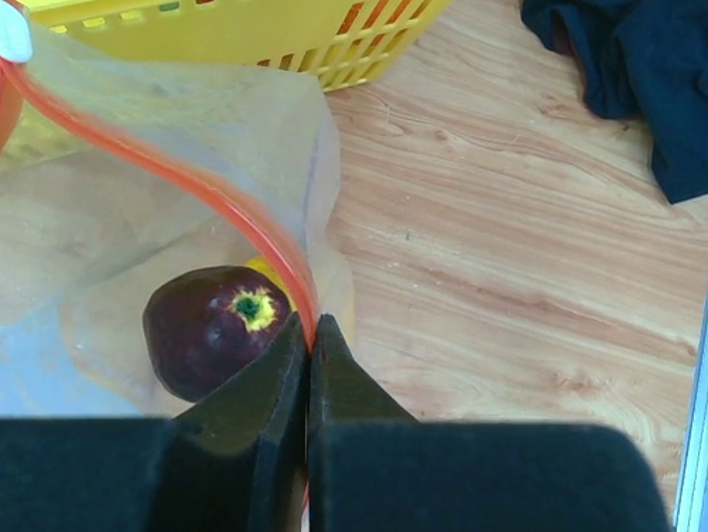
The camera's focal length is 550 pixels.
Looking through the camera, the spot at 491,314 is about 17.3 in away.
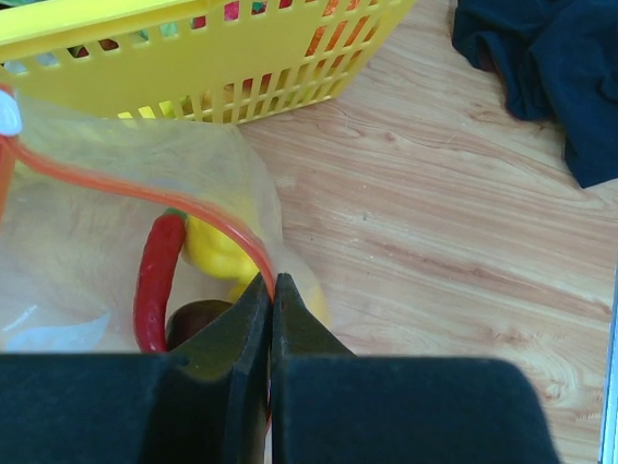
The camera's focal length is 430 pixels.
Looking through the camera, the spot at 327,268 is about 15.9 in away.
